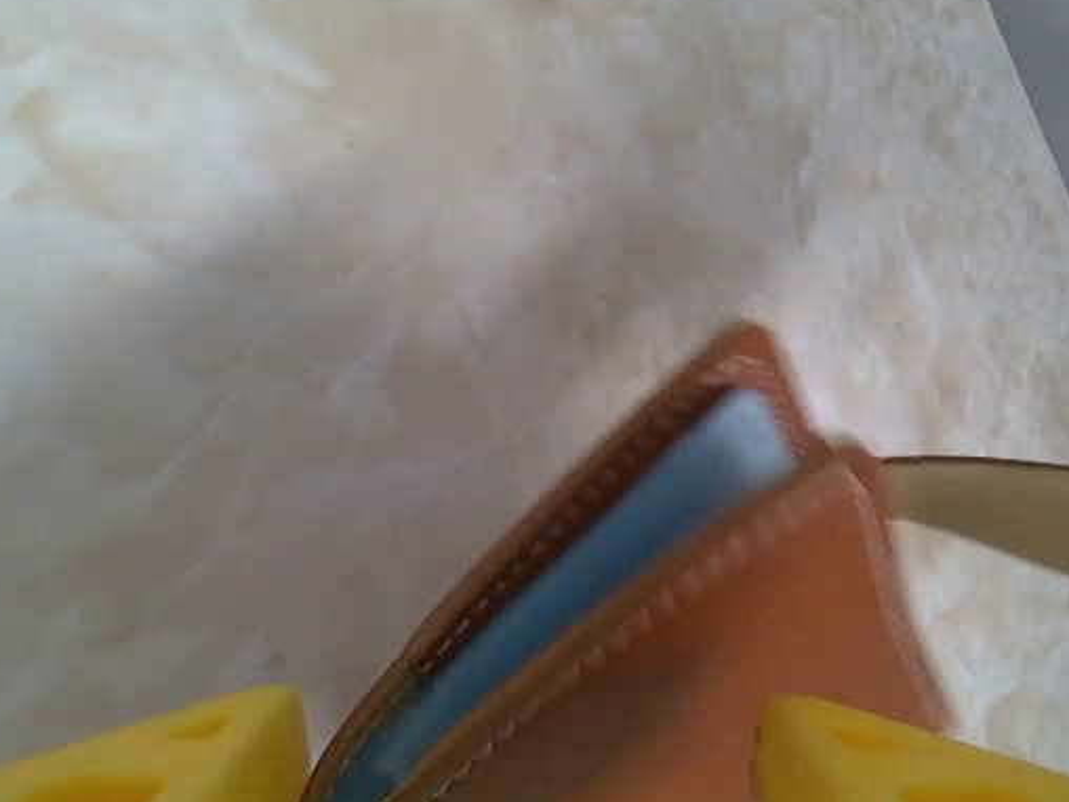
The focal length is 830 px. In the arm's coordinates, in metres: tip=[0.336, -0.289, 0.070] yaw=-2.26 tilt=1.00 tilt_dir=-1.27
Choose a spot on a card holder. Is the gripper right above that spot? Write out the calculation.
Card holder: pixel (644, 678)
Where the gripper would land: (531, 732)
Error right in the image ≈ 0.006 m
Error up in the image ≈ 0.006 m
Image right, in the arm's axes = (cos(yaw), sin(yaw)) = (cos(-2.26), sin(-2.26)) = (-0.636, -0.772)
Image up, in the arm's axes = (-sin(yaw), cos(yaw)) = (0.772, -0.636)
Move = error right × image right + error up × image up = 0.006 × (-0.636, -0.772) + 0.006 × (0.772, -0.636) = (0.001, -0.008) m
New position = tip + move = (0.336, -0.289) + (0.001, -0.008) = (0.337, -0.297) m
Distance to move = √(0.001² + (-0.008)²) = 0.008 m
Lined up (within 0.02 m)? 0.008 < 0.02, so yes
